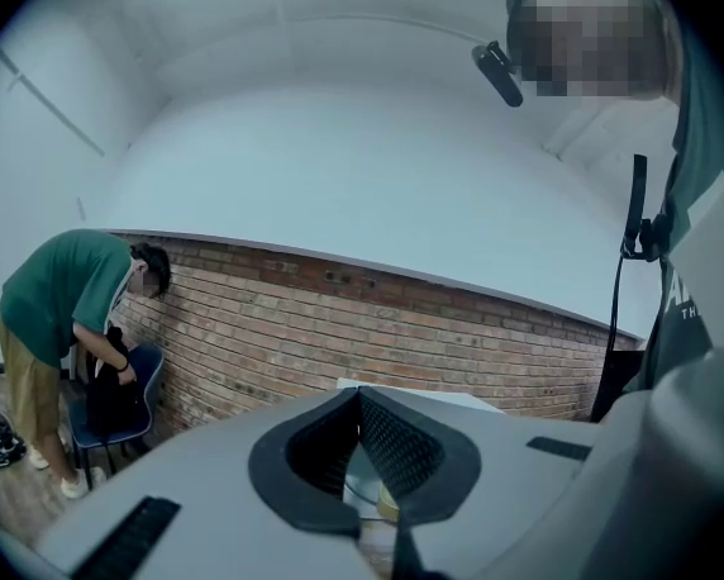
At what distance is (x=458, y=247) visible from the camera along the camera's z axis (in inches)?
31.55

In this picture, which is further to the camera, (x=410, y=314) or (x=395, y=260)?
(x=410, y=314)

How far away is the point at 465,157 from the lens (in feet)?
3.037

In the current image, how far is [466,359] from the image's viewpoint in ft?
2.720

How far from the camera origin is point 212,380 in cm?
72.5

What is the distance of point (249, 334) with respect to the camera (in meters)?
0.790

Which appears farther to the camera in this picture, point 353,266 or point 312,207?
point 353,266

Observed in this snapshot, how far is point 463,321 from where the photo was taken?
2.846 feet

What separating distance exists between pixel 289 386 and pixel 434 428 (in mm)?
862

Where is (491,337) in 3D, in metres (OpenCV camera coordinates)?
(0.662, 0.236, 0.859)

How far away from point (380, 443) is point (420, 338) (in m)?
0.811

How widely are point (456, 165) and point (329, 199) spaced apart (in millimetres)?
731

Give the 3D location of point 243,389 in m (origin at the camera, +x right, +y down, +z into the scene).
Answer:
(-0.549, 0.464, 0.733)

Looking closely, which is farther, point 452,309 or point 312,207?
point 452,309

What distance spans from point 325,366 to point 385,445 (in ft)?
2.529

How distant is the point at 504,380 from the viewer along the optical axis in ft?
2.677

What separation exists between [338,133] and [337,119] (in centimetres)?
14.8

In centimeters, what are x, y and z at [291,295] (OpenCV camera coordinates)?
(-32.3, 2.5, 84.2)

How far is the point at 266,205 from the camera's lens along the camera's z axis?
30.58 inches

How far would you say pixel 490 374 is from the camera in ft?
2.689

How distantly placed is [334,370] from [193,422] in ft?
2.785
